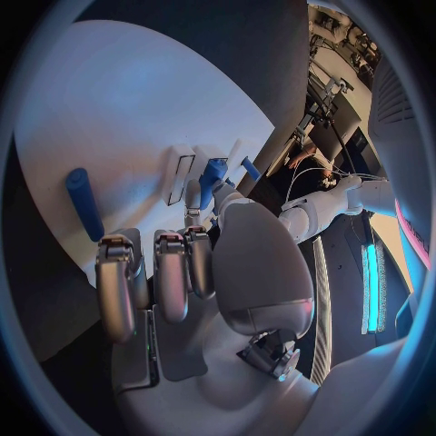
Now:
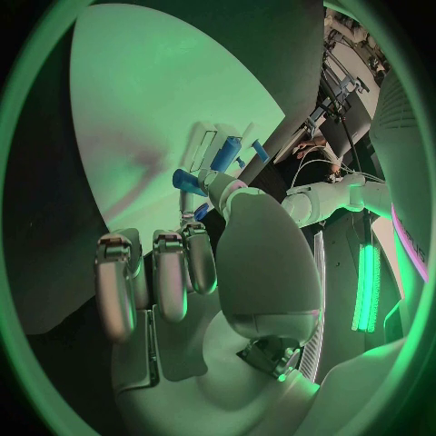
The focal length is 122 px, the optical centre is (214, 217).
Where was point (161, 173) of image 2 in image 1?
[135, 209]
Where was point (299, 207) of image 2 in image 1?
[296, 222]
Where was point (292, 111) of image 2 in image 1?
[281, 121]
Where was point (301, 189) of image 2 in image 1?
[296, 202]
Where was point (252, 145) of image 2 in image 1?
[241, 164]
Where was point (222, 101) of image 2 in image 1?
[199, 118]
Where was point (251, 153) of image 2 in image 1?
[241, 173]
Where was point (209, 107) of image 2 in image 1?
[183, 127]
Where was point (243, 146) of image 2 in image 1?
[231, 167]
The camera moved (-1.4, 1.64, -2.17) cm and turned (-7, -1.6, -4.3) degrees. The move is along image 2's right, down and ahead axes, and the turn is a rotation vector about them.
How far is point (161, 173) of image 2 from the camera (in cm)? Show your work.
Match in image 1: (135, 209)
Lens distortion: too large to triangulate
Depth ≈ 13.3 cm
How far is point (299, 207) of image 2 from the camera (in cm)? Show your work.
Match in image 1: (296, 222)
Lens distortion: too large to triangulate
Depth ≈ 31.4 cm
